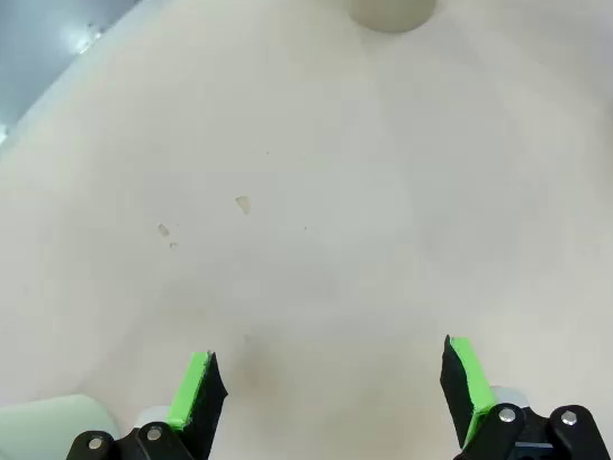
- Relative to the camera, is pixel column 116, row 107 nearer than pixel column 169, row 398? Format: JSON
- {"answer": false}
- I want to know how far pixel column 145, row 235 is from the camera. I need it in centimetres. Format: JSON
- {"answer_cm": 27.2}
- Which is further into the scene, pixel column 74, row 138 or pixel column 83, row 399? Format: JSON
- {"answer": "pixel column 74, row 138"}
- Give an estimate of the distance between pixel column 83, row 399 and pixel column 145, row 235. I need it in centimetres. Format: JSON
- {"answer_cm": 13.4}
